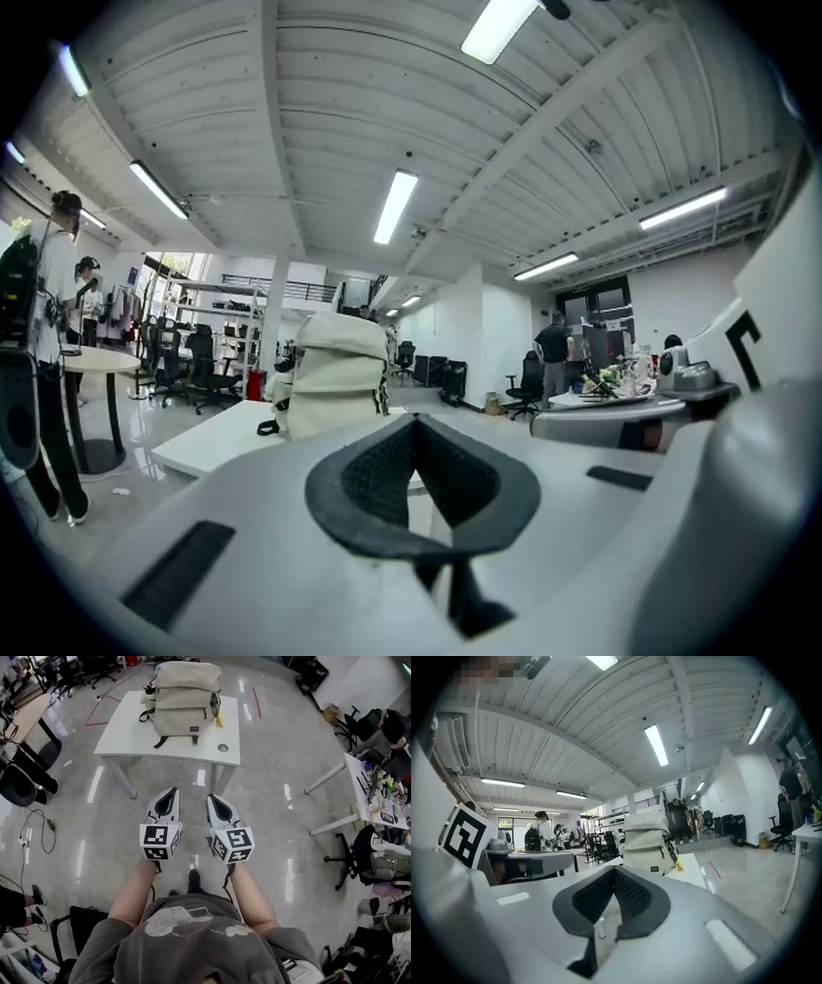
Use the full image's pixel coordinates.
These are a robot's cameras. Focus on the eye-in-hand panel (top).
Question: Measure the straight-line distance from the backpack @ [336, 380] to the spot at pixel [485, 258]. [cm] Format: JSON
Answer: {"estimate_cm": 373.0}

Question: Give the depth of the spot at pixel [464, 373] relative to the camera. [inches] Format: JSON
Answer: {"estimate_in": 140.6}

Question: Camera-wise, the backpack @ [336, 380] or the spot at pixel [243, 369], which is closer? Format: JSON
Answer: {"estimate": "backpack @ [336, 380]"}

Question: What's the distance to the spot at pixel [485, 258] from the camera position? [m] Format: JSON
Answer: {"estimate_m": 3.541}

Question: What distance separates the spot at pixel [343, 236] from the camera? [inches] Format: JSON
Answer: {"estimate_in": 119.0}

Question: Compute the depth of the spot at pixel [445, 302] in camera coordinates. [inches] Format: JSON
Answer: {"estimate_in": 181.0}

